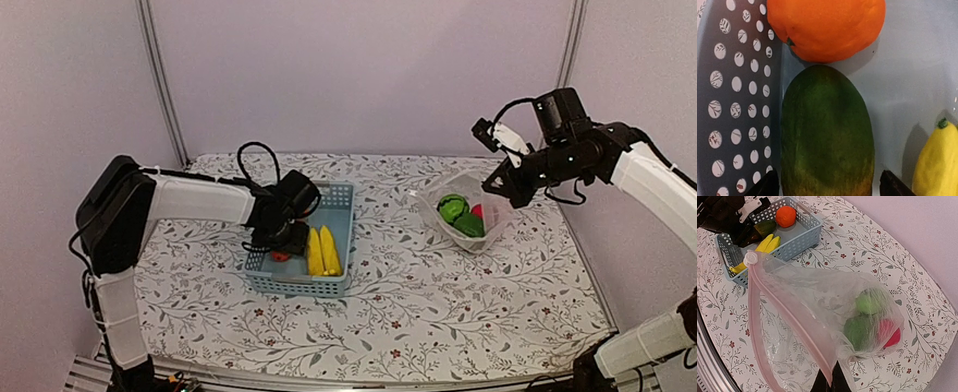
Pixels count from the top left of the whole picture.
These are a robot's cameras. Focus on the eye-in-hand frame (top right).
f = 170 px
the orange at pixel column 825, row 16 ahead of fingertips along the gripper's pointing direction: 21 millimetres
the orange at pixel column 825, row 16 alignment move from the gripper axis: Left 2 millimetres and up 89 millimetres
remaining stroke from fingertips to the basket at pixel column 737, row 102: 13 millimetres
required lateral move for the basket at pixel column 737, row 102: Left
